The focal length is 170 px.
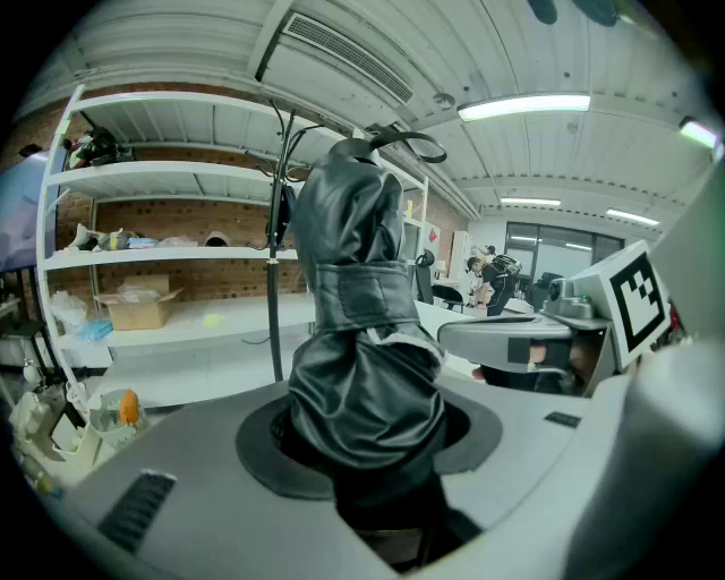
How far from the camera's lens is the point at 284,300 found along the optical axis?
1.387 meters

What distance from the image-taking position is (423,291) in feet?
5.152

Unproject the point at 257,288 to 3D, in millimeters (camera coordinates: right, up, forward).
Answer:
(-976, -2, 1411)

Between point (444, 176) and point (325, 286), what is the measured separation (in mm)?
3288

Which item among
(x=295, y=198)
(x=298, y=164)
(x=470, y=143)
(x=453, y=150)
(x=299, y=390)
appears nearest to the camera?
(x=299, y=390)

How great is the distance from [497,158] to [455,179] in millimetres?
1148

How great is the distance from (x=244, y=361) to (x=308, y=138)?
172.4 centimetres

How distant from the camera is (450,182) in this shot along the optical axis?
258.4 cm

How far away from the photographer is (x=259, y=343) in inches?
53.86

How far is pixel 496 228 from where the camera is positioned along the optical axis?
4.047 m

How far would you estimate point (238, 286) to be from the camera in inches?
51.04

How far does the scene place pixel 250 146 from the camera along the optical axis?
98.3 centimetres

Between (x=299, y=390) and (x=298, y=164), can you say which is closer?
(x=299, y=390)

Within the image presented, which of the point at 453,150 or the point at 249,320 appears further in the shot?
the point at 453,150

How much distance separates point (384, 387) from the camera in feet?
0.227

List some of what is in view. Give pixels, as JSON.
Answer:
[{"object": "brick wall", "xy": [171, 214]}]

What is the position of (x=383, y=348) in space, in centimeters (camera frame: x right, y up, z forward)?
(0.8, -2.8, 7.5)

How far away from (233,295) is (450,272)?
4338 mm
